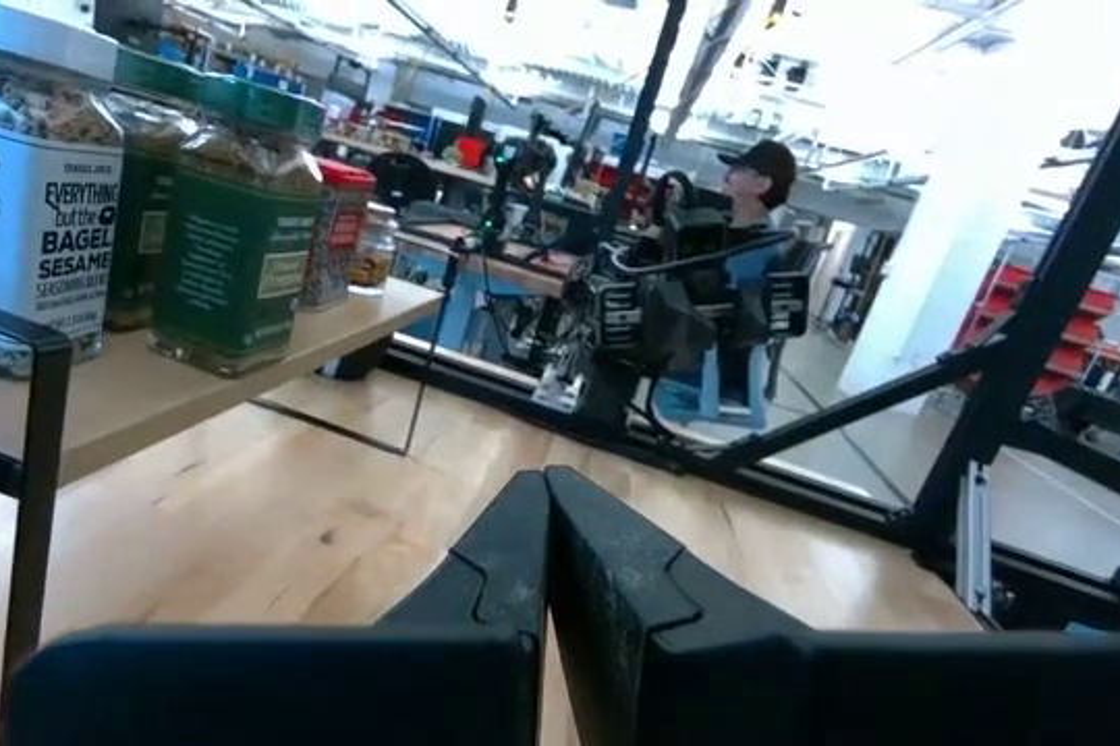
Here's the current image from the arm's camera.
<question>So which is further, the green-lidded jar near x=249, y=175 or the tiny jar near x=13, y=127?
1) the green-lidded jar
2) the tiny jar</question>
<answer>1</answer>
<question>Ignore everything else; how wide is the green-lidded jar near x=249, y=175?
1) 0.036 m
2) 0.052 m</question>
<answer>2</answer>
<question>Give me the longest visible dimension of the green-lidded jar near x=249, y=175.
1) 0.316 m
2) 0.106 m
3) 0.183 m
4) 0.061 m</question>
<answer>2</answer>
